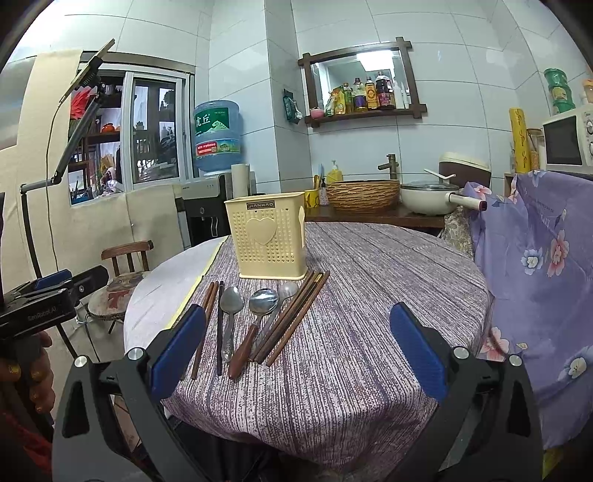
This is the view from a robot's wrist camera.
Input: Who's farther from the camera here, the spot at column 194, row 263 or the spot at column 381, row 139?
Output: the spot at column 381, row 139
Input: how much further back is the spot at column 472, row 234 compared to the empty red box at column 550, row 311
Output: not in view
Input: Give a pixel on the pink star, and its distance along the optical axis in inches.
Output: not visible
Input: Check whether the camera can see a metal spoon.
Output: yes
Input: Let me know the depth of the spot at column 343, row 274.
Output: ~16.5 in
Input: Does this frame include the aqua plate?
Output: no
